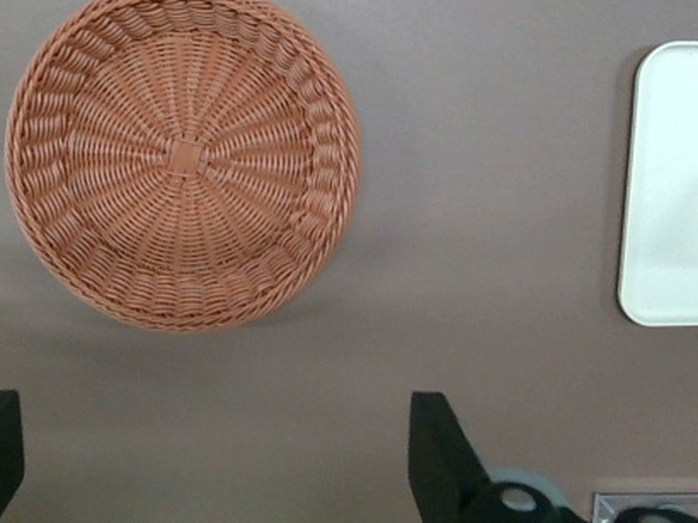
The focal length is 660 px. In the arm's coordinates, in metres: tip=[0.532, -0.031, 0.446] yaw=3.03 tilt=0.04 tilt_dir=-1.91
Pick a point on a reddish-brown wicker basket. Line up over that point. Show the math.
Reddish-brown wicker basket: pixel (184, 166)
Where the gripper would land: (249, 189)
Gap right in the image: about -0.057 m
Gap up in the image: about 0.022 m
Image right, in the arm's axes = (cos(yaw), sin(yaw)) = (cos(3.03), sin(3.03)) = (-0.994, 0.111)
Image up, in the arm's axes = (-sin(yaw), cos(yaw)) = (-0.111, -0.994)
Move = gap right * image right + gap up * image up = -0.057 * (-0.994, 0.111) + 0.022 * (-0.111, -0.994) = (0.054, -0.028) m
Goal = tip + move = (0.532, -0.031) + (0.054, -0.028) = (0.586, -0.059) m
Distance to move = sqrt(0.054^2 + (-0.028)^2) = 0.061 m
Lined up before the move (within 0.02 m)? 0.061 >= 0.02, so no
